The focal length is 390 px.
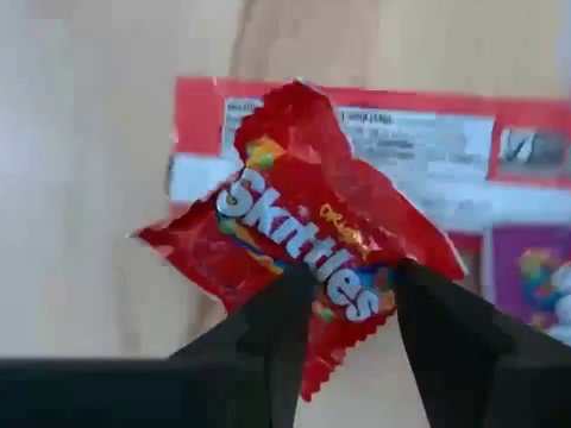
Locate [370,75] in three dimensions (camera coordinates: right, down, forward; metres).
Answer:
(0.026, -0.042, 0.116)

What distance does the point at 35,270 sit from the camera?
0.502 feet

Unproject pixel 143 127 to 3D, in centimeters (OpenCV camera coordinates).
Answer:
(-4.8, -3.0, 13.7)

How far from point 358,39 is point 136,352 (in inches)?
5.19

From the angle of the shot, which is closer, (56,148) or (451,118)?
(451,118)

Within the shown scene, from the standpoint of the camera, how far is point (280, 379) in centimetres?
6.3

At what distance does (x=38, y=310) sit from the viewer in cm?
15.4

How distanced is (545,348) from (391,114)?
7.9 centimetres

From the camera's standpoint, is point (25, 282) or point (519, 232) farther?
point (25, 282)

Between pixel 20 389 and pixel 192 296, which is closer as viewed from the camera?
pixel 20 389

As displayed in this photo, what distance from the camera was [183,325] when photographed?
0.138 m

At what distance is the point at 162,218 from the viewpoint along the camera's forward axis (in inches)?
5.38

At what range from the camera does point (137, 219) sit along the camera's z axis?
0.140 metres

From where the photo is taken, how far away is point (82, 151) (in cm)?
14.4

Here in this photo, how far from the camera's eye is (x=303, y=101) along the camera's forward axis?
0.342 feet

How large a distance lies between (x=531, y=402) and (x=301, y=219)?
6.5 cm

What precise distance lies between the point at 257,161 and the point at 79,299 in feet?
0.309
